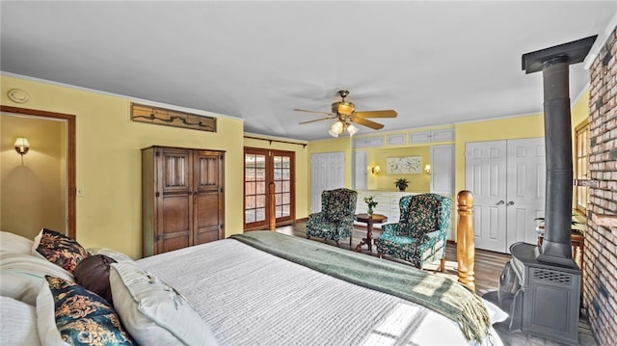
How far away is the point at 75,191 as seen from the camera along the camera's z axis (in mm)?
2938

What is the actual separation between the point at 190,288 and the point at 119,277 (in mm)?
546

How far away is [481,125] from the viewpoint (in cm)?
443

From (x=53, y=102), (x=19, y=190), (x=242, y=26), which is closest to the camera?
(x=242, y=26)

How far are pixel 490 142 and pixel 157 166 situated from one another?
5.06 meters

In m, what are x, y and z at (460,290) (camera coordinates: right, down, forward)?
(0.85, 0.65, 1.45)

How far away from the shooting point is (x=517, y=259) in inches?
84.9

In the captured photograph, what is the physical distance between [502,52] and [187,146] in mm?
3919

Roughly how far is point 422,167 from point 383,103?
2777 millimetres

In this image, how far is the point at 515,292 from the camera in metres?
2.16

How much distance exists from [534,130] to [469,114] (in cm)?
100

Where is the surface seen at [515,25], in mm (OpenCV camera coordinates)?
(1358, -969, 1707)

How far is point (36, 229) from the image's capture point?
3.69 meters

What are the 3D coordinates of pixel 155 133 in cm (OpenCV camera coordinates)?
(-214, -55, 363)

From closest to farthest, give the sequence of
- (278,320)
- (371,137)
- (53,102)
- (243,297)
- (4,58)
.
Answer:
(278,320) < (243,297) < (4,58) < (53,102) < (371,137)

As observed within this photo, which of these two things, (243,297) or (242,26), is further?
(242,26)

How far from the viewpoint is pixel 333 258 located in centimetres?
198

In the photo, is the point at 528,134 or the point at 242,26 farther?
the point at 528,134

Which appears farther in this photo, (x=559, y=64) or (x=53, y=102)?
(x=53, y=102)

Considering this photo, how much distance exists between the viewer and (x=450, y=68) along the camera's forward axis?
2.38 metres

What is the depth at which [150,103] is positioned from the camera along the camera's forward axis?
355 centimetres

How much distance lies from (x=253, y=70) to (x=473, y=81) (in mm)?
2253

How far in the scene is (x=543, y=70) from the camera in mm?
2109
